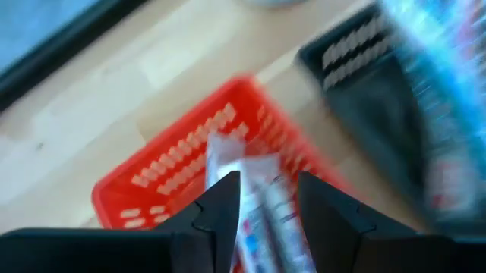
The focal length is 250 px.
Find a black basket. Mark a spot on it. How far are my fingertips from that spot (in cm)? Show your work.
Where the fingertips would meet: pixel (268, 181), depth: about 11.0 cm
Black basket: pixel (350, 61), depth: about 15.9 cm
Ahead = object depth - fingertip depth = 15.9 - 11.0 = 4.9 cm
Right of the fingertips: about 5.8 cm
Down from the fingertips: about -7.0 cm
Total distance = sqrt(ahead^2 + right^2 + down^2) = sqrt(4.9^2 + 5.8^2 + (-7.0)^2) = 10.3 cm
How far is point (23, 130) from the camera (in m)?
0.240
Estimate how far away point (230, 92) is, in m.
0.138
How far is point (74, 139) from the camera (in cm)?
22.3
